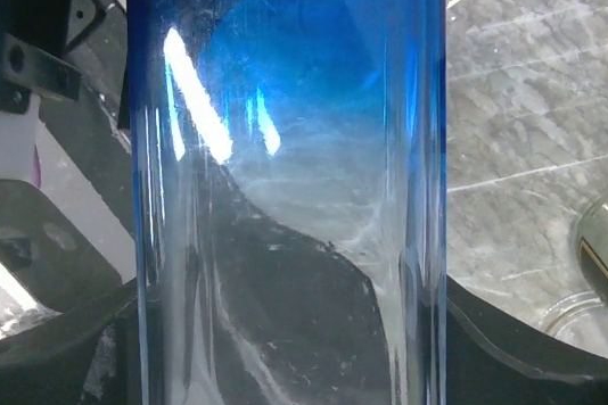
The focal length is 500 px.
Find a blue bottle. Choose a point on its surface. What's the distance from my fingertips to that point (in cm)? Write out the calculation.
Where the fingertips would meet: pixel (300, 258), depth ≈ 14.9 cm
Blue bottle: pixel (288, 13), depth ≈ 9.8 cm
Ahead = object depth - fingertip depth = 9.8 - 14.9 = -5.1 cm
Right of the fingertips ≈ 0.0 cm
Down from the fingertips ≈ -5.5 cm
Total distance = √(ahead² + right² + down²) = √((-5.1)² + 0.0² + (-5.5)²) = 7.5 cm
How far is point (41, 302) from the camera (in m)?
0.105
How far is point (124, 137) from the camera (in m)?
0.401
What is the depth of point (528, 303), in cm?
37.9
